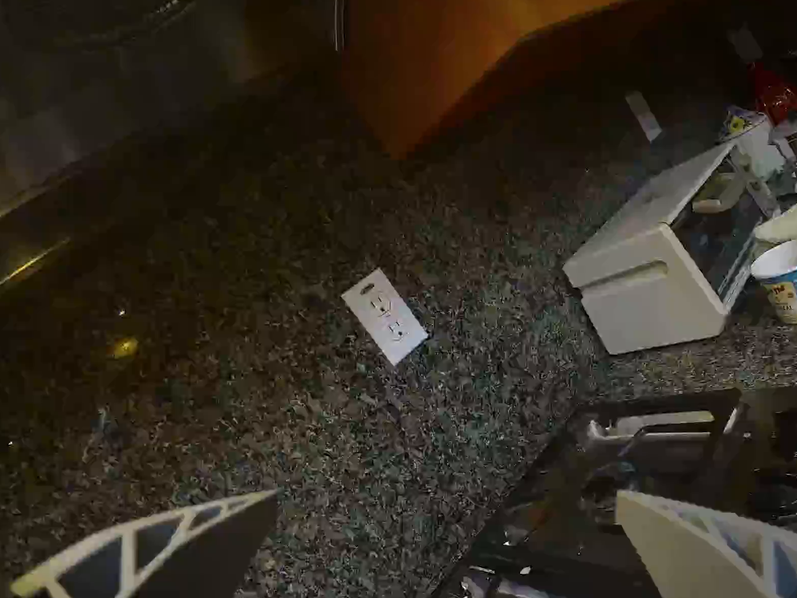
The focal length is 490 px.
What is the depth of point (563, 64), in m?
0.74
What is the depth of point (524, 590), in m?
0.50
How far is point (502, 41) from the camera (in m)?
0.47
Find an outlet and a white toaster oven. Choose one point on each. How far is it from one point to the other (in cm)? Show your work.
Outlet: at (371, 299), depth ~ 63.1 cm
White toaster oven: at (660, 274), depth ~ 68.8 cm
Gap across the image ~ 40.3 cm
Depth gap = 68.8 - 63.1 = 5.7 cm
Total distance = sqrt(gap across the image**2 + depth gap**2) = sqrt(40.3**2 + 5.7**2) = 40.7 cm
